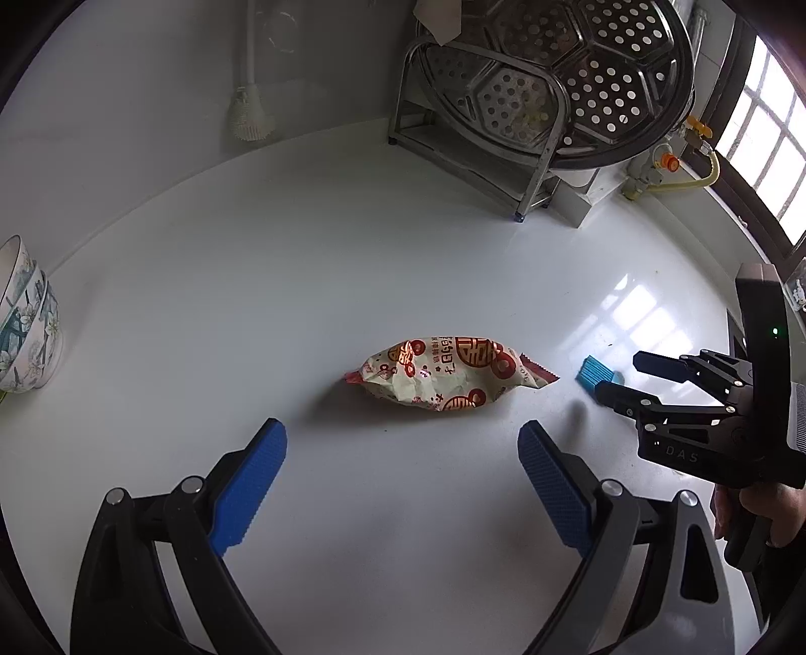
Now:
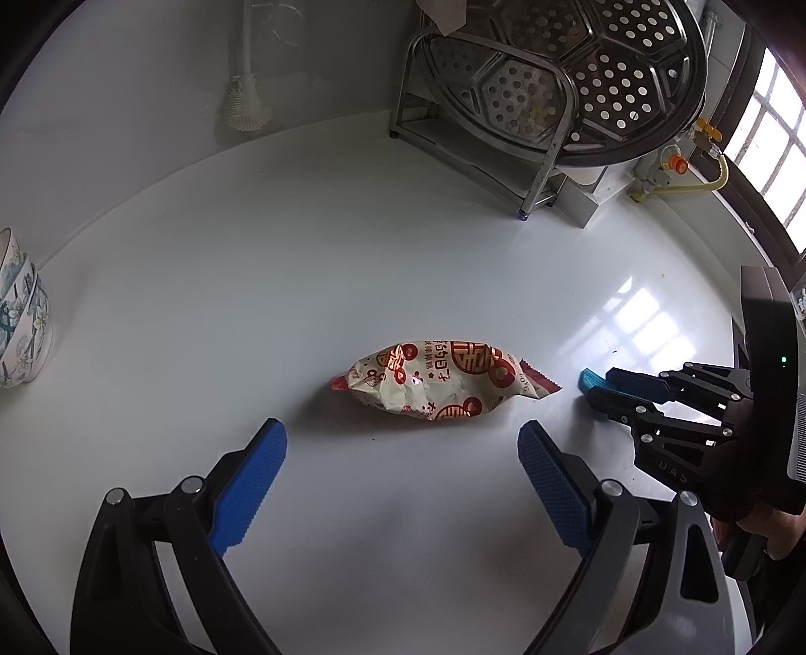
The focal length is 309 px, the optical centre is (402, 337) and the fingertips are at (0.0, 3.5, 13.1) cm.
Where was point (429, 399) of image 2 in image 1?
[437, 391]
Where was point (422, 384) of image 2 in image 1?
[430, 377]
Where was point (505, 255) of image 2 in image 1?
[502, 256]
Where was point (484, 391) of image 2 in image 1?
[487, 383]
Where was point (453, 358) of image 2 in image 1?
[458, 352]
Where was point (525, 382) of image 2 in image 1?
[525, 373]
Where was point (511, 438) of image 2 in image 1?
[512, 434]
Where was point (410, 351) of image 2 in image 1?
[418, 347]
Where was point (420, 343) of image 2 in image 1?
[427, 339]
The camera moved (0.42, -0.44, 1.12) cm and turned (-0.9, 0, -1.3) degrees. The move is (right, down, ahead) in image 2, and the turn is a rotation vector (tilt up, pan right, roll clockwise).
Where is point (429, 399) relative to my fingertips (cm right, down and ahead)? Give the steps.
In image 1: (437, 391)
Lens distortion: small
Without the rotation = (437, 391) rotated by (0.9, 0, 1.3) degrees = (436, 387)
Disparity in y = 387 - 399 = -12 px
Pixels from centre = 387 - 337 = 50 px
Depth = (focal length * move down - pixels from centre * move ahead) / disparity = (309 * (-0.44) - 50 * 1.12) / (-12) = (-135.96 - 56) / (-12) = -191.96 / (-12) = 16.0 cm
Right of the camera = (x - centre x) * depth / focal length = (429 - 402) * 16.0 / 309 = 1.4 cm
Down from the camera = (y - centre y) * depth / focal length = (399 - 337) * 16.0 / 309 = 3.2 cm
From the fingertips = (right, down, depth) - fingertips = (1.4, 3.2, 16.0) - (0.0, 3.5, 13.1) = (1.4, -0.3, 2.9) cm
Between the fingers? no
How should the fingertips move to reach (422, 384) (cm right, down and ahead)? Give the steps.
In image 1: (430, 377)
Lens distortion: small
Without the rotation = (430, 377) rotated by (0.9, 0, 1.3) degrees = (429, 373)
Disparity in y = 373 - 384 = -11 px
Pixels from centre = 373 - 337 = 36 px
Depth = (focal length * move down - pixels from centre * move ahead) / disparity = (309 * (-0.44) - 36 * 1.12) / (-11) = (-135.96 - 40.32) / (-11) = -176.28 / (-11) = 16.0 cm
Right of the camera = (x - centre x) * depth / focal length = (422 - 402) * 16.0 / 309 = 1.0 cm
Down from the camera = (y - centre y) * depth / focal length = (384 - 337) * 16.0 / 309 = 2.4 cm
From the fingertips = (right, down, depth) - fingertips = (1.0, 2.4, 16.0) - (0.0, 3.5, 13.1) = (1.0, -1.1, 2.9) cm
Between the fingers? no
